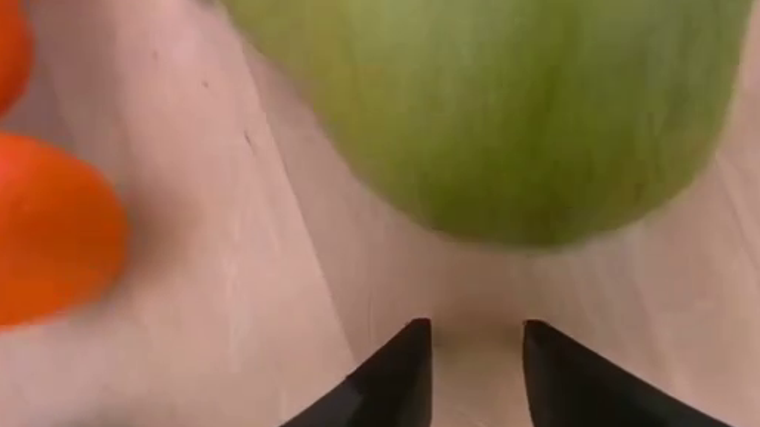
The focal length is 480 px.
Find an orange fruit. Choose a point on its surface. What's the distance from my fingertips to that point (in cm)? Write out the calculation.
Where the fingertips would meet: pixel (480, 348), depth ≈ 11.0 cm
Orange fruit: pixel (42, 214), depth ≈ 8.6 cm
Forward = object depth − fingertip depth = 8.6 − 11.0 = -2.4 cm
Right of the fingertips ≈ -8.1 cm
Down from the fingertips ≈ -2.8 cm
Straight-line distance = √(forward² + right² + down²) = √((-2.4)² + (-8.1)² + (-2.8)²) = 8.9 cm
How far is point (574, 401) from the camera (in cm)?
7.8
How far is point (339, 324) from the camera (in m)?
0.112
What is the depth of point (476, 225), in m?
0.107
